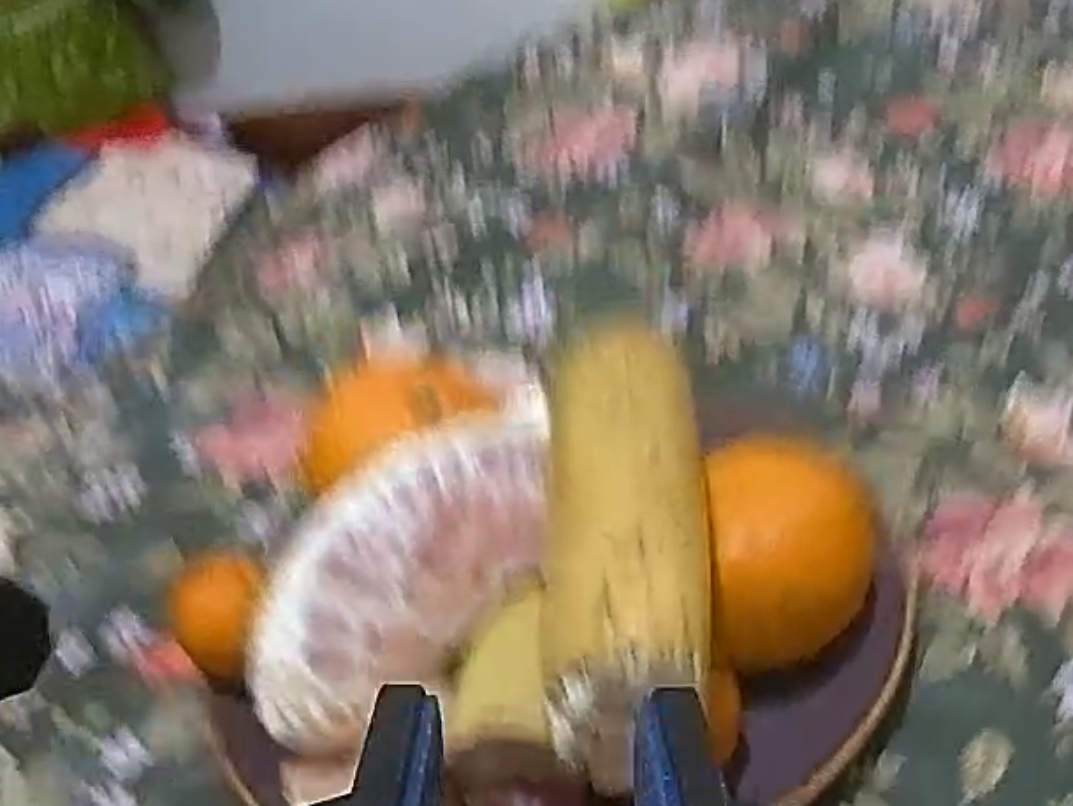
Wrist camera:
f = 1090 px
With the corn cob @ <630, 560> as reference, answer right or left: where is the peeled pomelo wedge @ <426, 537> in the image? left
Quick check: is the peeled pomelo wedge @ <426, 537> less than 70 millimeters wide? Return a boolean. True
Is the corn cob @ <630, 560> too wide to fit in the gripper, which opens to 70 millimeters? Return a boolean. False
